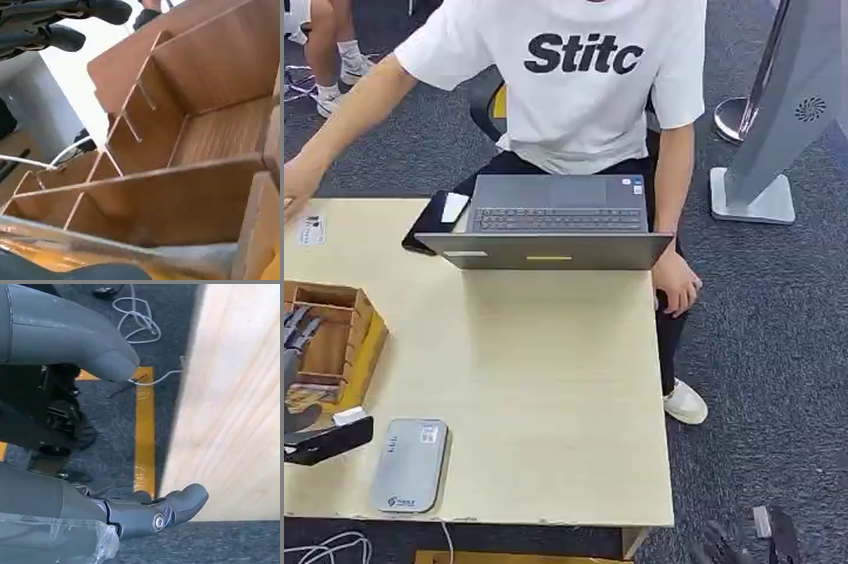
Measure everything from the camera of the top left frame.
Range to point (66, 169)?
27.4 centimetres
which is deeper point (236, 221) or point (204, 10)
Point (204, 10)
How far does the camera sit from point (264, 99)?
19.0 centimetres
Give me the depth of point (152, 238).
15.3 centimetres
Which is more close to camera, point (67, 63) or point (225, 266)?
Point (225, 266)
